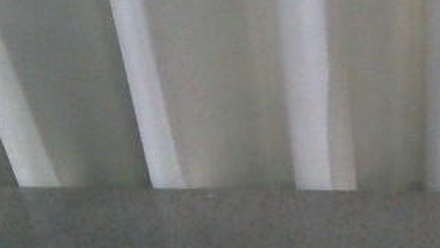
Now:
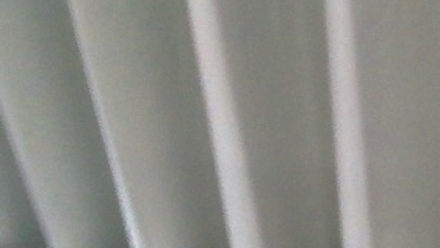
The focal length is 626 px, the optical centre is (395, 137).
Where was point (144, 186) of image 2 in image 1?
out of view
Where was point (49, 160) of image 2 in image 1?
out of view
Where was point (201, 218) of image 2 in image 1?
out of view
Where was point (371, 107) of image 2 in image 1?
out of view
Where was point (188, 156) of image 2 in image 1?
out of view
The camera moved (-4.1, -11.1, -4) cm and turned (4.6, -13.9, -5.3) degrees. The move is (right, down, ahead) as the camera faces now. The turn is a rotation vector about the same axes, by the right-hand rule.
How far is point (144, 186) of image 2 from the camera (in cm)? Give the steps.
Match in image 1: out of view, so can't triangulate
Depth ≈ 73.7 cm
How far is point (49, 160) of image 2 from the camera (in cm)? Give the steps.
Match in image 1: out of view, so can't triangulate
Depth ≈ 75.9 cm
